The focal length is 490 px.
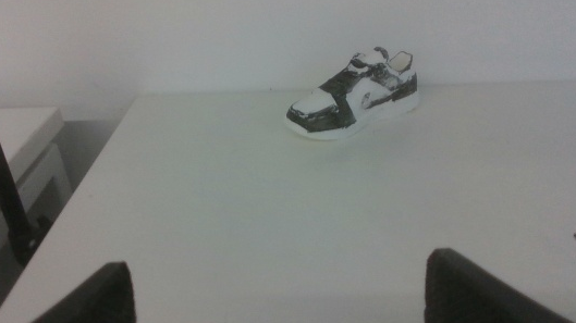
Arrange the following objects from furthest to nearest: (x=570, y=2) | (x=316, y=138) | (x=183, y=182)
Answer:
(x=570, y=2)
(x=316, y=138)
(x=183, y=182)

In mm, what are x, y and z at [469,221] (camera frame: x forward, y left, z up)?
(390, -142, -47)

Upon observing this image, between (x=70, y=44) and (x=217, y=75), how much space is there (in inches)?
7.32

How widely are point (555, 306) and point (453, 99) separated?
1.091 feet

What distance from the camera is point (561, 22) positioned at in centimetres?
61.0

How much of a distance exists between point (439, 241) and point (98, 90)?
0.48 meters

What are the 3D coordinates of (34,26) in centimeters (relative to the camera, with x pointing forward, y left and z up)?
(60.3, 31.2, 16.6)

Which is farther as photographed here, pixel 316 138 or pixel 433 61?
pixel 433 61

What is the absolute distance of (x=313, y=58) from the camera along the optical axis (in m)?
0.62

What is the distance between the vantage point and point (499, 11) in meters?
0.60

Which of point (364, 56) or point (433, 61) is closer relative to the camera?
point (364, 56)

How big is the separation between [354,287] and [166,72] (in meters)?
0.41

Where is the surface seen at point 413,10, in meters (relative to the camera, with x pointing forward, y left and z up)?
(0.594, -0.148, 0.180)

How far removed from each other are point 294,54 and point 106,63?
241 millimetres

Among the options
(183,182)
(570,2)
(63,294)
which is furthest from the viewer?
(570,2)

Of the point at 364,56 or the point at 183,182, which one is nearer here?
the point at 183,182

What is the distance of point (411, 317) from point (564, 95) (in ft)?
1.37

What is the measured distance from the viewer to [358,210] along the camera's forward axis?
1.342ft

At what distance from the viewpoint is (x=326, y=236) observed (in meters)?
0.38

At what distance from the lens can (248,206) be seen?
1.377 ft

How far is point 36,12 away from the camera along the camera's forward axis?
1.946ft

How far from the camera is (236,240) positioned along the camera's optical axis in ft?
1.24

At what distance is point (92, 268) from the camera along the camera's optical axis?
0.36m
